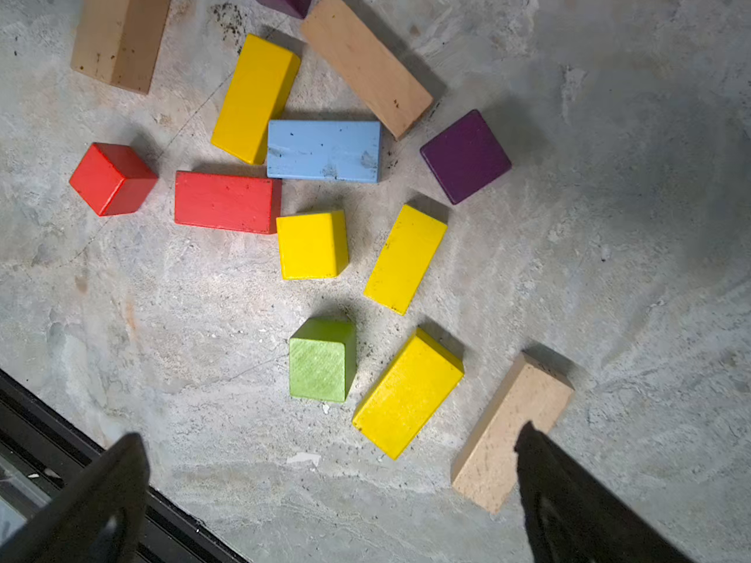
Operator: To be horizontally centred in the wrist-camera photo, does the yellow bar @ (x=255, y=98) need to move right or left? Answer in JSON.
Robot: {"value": "right"}
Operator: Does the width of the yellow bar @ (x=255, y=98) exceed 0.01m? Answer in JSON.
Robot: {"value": true}
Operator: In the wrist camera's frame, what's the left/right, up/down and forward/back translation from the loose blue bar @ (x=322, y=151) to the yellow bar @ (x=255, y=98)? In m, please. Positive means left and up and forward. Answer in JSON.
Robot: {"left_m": 0.037, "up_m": 0.028, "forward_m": 0.008}
